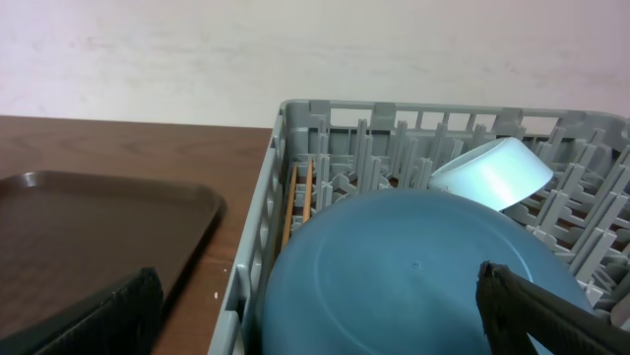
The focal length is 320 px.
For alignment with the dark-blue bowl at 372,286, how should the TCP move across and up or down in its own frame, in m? 0.031 metres to the right, then 0.049 metres down.
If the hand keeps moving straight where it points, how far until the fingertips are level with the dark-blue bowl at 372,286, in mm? 55 millimetres.
